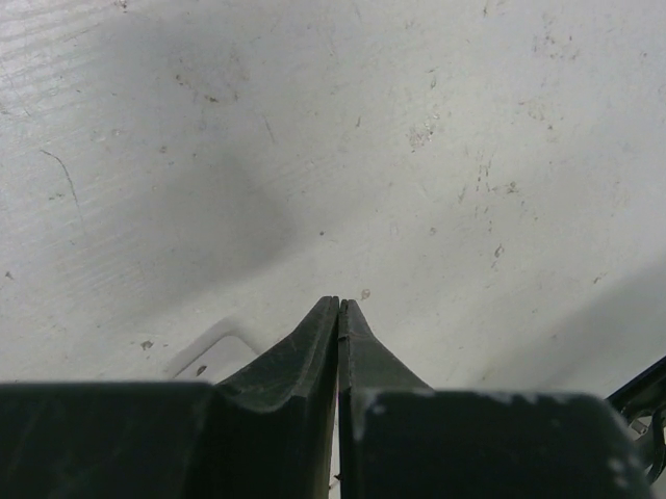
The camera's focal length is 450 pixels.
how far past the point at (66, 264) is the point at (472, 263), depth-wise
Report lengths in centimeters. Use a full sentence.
Behind the point at (66, 264), at a greater camera distance, sits the point at (472, 263), by 7.1 centimetres.
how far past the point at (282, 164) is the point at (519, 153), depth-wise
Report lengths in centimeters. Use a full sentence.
Behind the point at (282, 164), at a greater camera distance, sits the point at (519, 153), by 4.1 centimetres.
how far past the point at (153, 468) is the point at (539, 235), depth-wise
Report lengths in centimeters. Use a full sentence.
Behind the point at (153, 468), at a greater camera distance, sits the point at (539, 235), by 20.9 centimetres.
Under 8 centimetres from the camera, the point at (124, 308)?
No
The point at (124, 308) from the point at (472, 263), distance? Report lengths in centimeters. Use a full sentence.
The point at (124, 308) and the point at (472, 263) are 16.1 centimetres apart.
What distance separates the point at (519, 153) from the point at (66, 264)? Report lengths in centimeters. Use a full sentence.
Going straight from the point at (519, 153) to the point at (66, 264) covers 19.7 centimetres.
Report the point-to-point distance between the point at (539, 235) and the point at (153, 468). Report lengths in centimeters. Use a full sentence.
Between the point at (539, 235) and the point at (153, 468), the distance is 24.5 centimetres.
